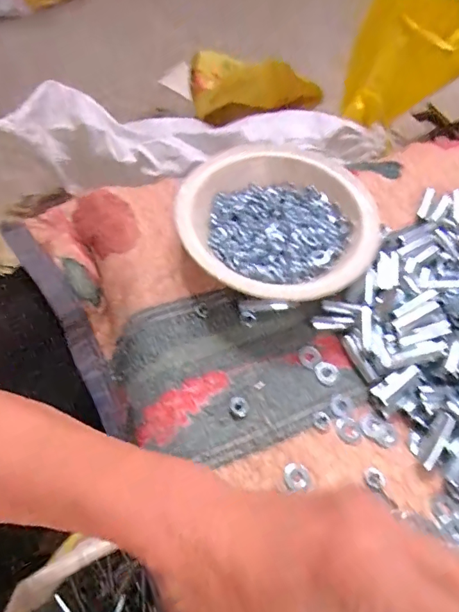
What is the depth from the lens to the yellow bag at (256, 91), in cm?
109.4
